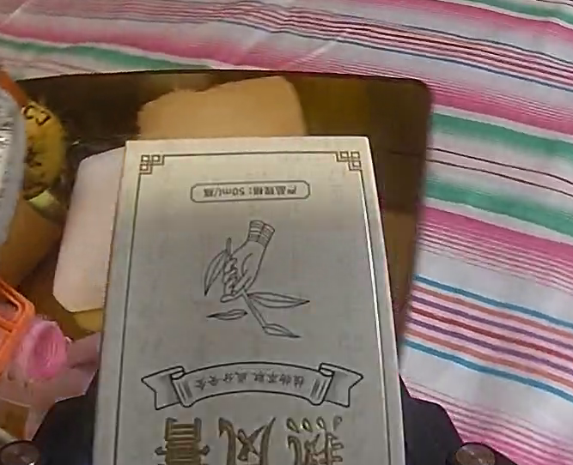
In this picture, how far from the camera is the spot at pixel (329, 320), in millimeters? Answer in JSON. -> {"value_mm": 98}
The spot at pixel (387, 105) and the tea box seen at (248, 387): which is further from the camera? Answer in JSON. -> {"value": "spot at pixel (387, 105)"}
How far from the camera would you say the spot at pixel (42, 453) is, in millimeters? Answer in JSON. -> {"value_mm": 82}
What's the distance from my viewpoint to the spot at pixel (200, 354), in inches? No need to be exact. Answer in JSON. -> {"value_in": 4}
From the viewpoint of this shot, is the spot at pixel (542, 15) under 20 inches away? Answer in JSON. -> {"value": true}
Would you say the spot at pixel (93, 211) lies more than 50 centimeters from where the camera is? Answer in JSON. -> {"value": false}
